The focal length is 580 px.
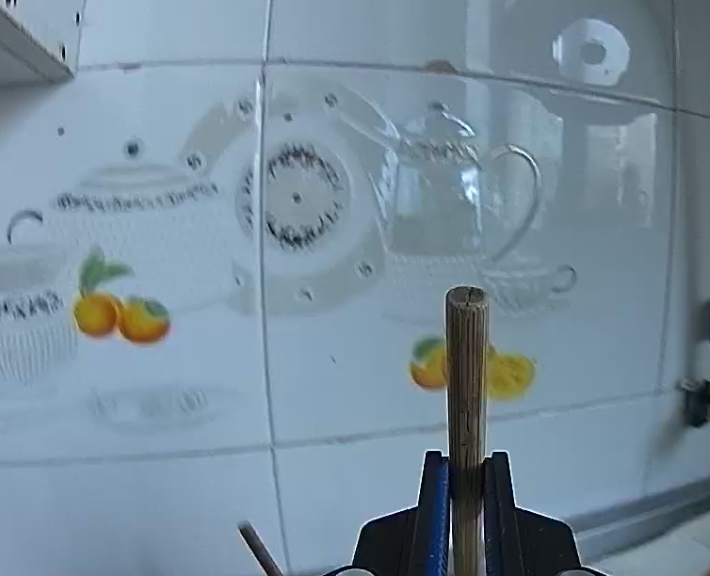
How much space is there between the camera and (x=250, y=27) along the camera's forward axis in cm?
34.0

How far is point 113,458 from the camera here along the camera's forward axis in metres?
0.36

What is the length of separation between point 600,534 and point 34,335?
0.47 m

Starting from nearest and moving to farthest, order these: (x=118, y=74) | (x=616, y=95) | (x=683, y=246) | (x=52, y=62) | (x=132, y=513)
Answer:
(x=52, y=62) < (x=118, y=74) < (x=132, y=513) < (x=616, y=95) < (x=683, y=246)

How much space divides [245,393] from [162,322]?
0.07m

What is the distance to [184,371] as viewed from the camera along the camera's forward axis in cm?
36.3

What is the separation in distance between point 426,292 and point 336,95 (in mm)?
145

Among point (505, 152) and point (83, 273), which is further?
point (505, 152)

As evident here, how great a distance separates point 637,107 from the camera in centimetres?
41.0

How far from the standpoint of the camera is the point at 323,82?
35.6 cm

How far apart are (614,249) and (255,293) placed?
10.76 inches

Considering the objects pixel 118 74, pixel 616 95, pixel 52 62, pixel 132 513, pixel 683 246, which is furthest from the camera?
pixel 683 246

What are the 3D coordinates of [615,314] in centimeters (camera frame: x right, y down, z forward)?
(20.8, 2.0, 43.3)

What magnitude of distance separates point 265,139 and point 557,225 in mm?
218

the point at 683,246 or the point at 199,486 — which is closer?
the point at 199,486

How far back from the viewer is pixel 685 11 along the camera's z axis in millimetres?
408

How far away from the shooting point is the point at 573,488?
44.9 cm

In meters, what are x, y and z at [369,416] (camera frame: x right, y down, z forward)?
(0.009, 0.089, 0.397)

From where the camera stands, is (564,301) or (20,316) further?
(564,301)

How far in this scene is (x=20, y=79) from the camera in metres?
0.30

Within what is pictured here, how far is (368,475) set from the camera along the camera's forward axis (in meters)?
0.40

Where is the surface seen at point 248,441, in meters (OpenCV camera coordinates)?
(-0.075, 0.102, 0.380)

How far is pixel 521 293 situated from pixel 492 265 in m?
0.03
